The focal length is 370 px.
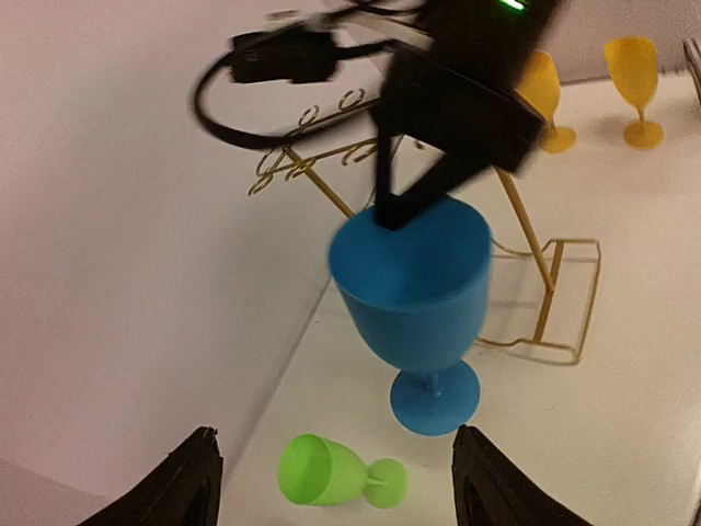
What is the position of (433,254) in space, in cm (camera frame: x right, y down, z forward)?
(5.6, -0.1, 22.2)

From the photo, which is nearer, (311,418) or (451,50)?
(451,50)

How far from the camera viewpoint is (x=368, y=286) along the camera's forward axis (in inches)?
8.71

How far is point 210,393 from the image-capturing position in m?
0.643

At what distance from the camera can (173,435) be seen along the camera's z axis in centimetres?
58.9

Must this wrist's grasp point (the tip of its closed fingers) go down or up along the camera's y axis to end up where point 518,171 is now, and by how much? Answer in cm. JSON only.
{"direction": "up", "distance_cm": 8.8}

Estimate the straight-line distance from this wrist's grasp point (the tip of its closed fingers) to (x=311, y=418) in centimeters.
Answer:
55.3

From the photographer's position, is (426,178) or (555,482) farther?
(555,482)

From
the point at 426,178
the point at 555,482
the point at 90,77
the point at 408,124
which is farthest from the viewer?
the point at 90,77

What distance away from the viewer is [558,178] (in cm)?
53.4

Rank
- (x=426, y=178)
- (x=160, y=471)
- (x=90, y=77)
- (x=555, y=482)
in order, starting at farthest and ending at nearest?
(x=90, y=77), (x=555, y=482), (x=426, y=178), (x=160, y=471)

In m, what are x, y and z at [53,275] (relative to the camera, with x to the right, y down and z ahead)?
(-0.443, 0.029, 0.457)

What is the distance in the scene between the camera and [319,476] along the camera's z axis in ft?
1.252

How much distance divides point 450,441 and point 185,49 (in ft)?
2.525

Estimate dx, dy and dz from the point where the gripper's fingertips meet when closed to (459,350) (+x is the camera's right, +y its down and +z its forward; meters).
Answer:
(0.065, -0.002, 0.099)

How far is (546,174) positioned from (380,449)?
0.510 meters

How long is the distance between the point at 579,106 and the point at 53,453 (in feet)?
3.711

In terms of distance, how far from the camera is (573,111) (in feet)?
1.896

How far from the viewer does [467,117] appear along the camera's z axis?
0.139 m

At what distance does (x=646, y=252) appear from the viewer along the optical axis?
0.376m

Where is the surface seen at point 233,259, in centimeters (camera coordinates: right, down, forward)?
(-19.8, 0.5, 67.5)

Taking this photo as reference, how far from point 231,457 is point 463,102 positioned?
753mm

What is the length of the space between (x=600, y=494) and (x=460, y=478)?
14.38 inches

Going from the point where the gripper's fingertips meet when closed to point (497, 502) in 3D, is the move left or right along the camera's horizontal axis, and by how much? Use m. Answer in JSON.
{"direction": "right", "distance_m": 0.034}

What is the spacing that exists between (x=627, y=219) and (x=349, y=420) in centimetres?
51.3

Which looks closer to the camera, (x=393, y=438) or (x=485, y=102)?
(x=485, y=102)

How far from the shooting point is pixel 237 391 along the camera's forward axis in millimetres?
682
